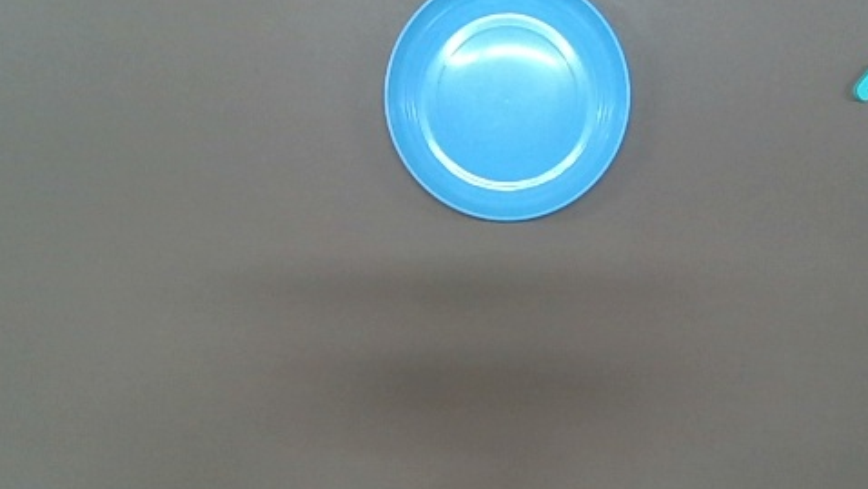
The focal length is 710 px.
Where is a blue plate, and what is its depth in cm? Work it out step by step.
Position in the image: (505, 97)
Edges: (385, 96), (629, 96)
Apparent size = 629 − 385 = 244 px
True size ≈ 19.7 cm
Distance = focal length × true size / apparent size = 710 × 19.7 / 244 = 57.3 cm
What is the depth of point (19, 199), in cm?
61.1
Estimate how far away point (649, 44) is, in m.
0.58
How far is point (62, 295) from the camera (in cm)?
62.8
